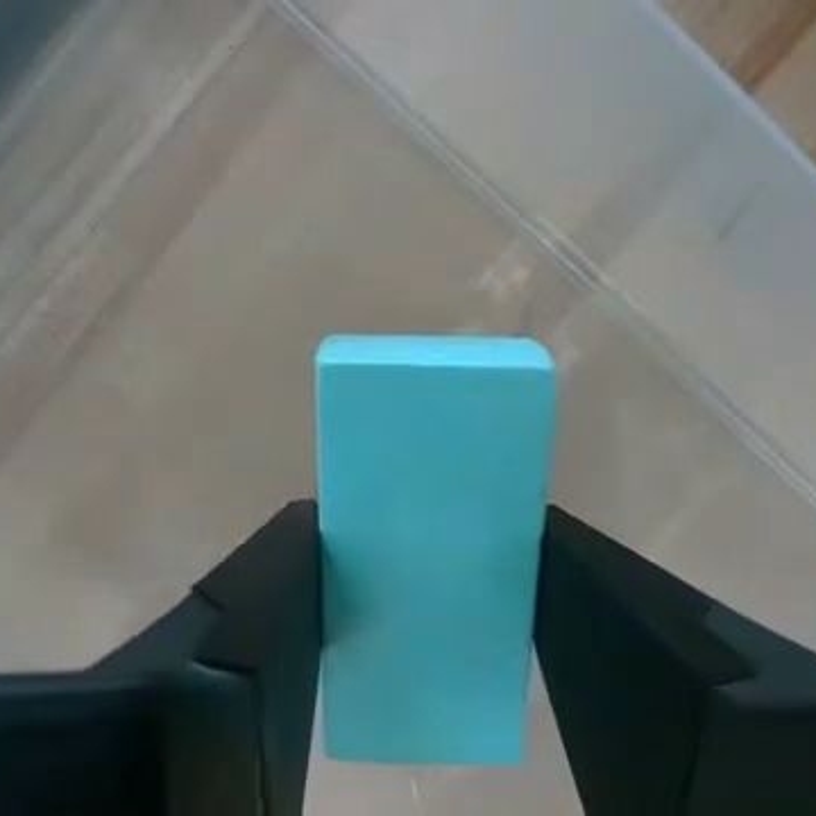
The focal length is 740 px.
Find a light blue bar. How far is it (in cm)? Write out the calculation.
Pixel: (429, 545)
Endpoints: (435, 336), (435, 764)
Size in pixels = 764 - 336 = 428 px
Actual size ~ 6.0 cm
Depth = focal length * actual size / size in pixels = 740 * 6.0 / 428 = 10.4 cm
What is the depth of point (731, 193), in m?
0.125
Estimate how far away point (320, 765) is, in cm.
13.3
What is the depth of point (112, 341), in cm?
12.0
